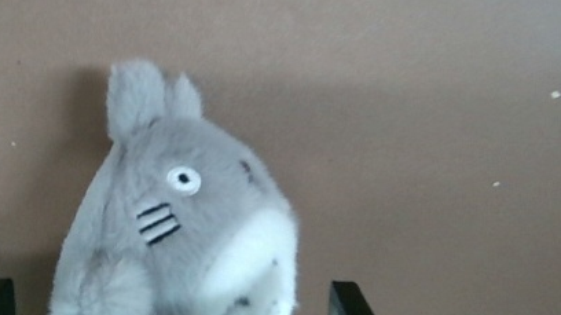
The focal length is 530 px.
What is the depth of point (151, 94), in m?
0.18
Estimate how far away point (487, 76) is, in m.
0.26
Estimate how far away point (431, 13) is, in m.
0.24
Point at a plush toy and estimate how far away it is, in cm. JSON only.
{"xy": [175, 293], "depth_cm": 13.7}
